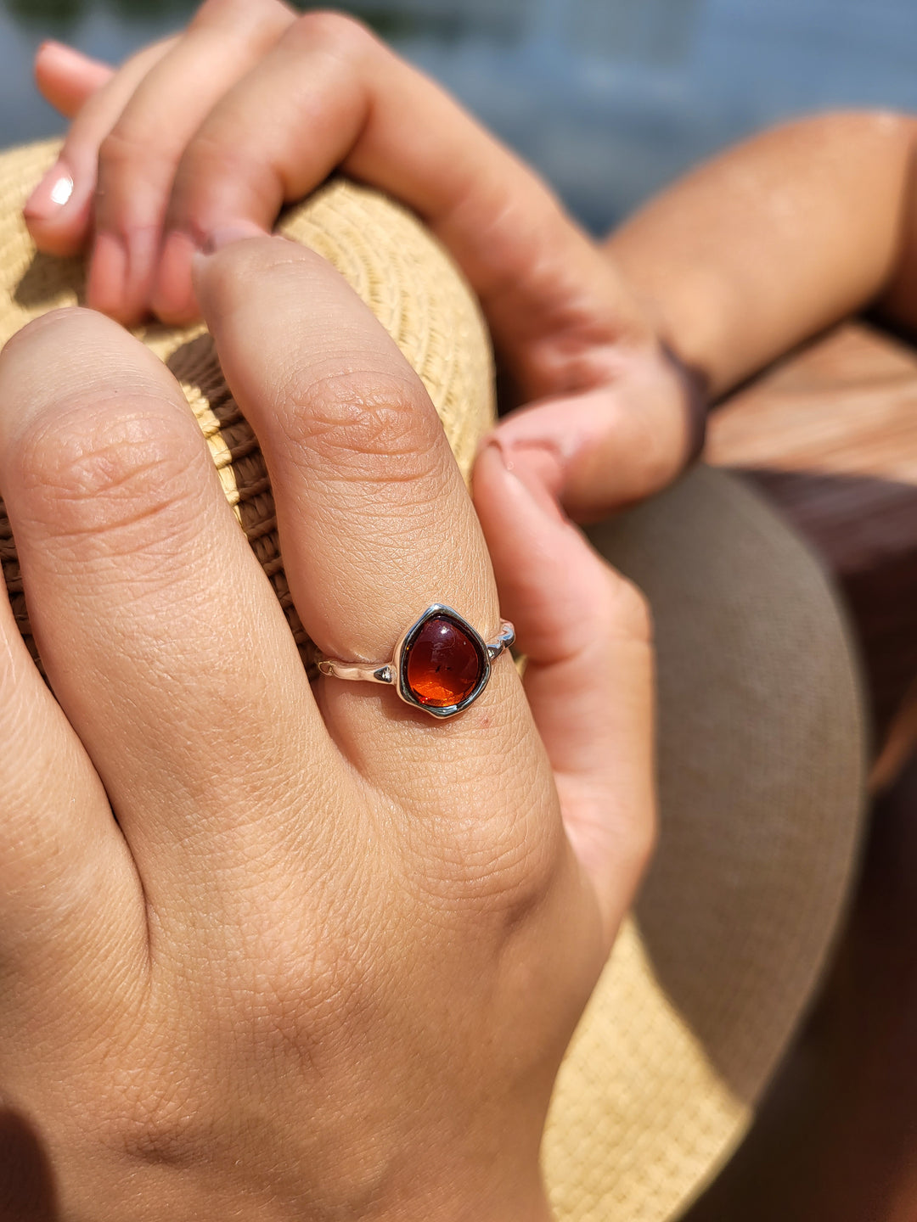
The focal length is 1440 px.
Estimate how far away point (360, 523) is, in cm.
14.3
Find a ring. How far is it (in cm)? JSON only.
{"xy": [432, 661], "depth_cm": 14.4}
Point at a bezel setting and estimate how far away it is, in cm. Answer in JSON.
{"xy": [406, 654], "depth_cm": 14.4}
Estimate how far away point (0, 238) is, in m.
0.199
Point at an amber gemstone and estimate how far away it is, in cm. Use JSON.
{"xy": [443, 664], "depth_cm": 14.5}
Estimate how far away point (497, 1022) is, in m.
0.157
